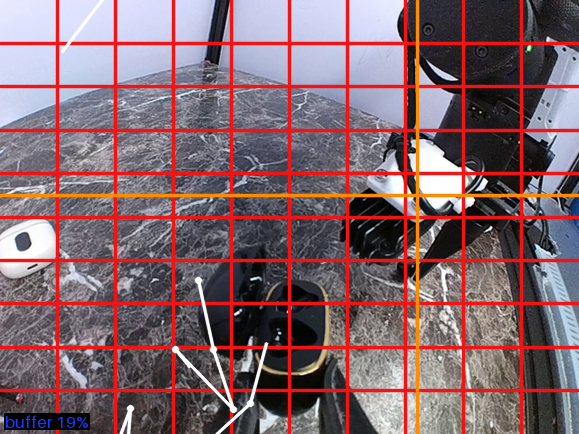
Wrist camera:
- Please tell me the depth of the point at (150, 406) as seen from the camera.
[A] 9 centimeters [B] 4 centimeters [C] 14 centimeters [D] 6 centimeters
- [C] 14 centimeters
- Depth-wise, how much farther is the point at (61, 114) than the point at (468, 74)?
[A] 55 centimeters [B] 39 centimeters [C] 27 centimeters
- [C] 27 centimeters
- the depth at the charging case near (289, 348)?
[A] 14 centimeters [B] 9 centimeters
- [B] 9 centimeters
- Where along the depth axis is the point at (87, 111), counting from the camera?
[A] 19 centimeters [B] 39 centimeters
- [B] 39 centimeters
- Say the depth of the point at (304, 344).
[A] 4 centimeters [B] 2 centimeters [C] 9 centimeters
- [C] 9 centimeters
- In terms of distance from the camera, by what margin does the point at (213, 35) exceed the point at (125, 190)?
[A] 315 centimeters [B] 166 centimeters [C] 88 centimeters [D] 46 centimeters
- [D] 46 centimeters
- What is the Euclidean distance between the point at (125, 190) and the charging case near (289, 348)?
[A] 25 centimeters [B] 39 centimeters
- [A] 25 centimeters
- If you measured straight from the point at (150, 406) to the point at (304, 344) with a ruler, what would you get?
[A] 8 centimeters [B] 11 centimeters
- [B] 11 centimeters
